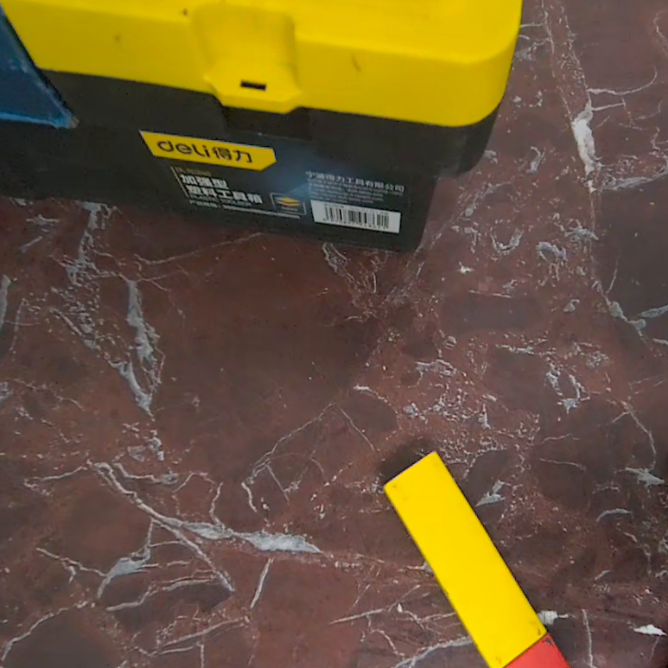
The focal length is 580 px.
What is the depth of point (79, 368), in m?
0.293
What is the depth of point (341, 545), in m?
0.278
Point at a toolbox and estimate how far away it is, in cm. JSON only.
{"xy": [222, 40], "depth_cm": 16.8}
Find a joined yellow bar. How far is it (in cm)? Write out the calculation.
Position in the image: (486, 598)
Edges: (437, 578), (493, 544)
Apparent span = √((493 - 437)² + (578 - 544)²) = 66 px
True span ≈ 2.9 cm
Distance from the camera = focal length × true span / apparent span = 580 × 2.9 / 66 = 25.5 cm
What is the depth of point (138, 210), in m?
0.313
